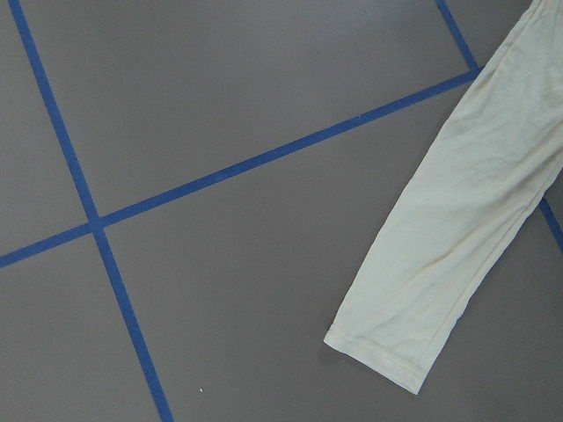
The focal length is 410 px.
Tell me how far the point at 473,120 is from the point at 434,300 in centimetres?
18.1

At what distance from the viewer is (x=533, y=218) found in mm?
396

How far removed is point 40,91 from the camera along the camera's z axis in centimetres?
38.2

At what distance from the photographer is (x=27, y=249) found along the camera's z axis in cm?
36.2

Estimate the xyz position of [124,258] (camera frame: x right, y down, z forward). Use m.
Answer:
(-0.141, 0.041, 0.366)

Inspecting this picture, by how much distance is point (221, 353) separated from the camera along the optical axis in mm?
360

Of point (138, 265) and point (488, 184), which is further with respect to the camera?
point (488, 184)

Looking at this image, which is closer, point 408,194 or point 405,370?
point 405,370

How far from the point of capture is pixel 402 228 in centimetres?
38.4

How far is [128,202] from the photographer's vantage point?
0.374 m

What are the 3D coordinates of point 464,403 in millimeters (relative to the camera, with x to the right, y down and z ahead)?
(163, 171, 366)

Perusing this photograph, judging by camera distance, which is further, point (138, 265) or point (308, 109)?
point (308, 109)

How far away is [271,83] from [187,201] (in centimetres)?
14.0

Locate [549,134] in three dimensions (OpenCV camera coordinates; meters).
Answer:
(0.265, -0.079, 0.405)

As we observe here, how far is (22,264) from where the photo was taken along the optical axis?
0.360m

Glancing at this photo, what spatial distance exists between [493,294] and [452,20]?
10.98 inches

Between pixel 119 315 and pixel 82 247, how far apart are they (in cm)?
6.9

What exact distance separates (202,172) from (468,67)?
0.941 feet

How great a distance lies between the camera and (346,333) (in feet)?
1.192

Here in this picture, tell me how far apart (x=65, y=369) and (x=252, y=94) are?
29.8 centimetres

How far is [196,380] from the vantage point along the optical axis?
356 mm
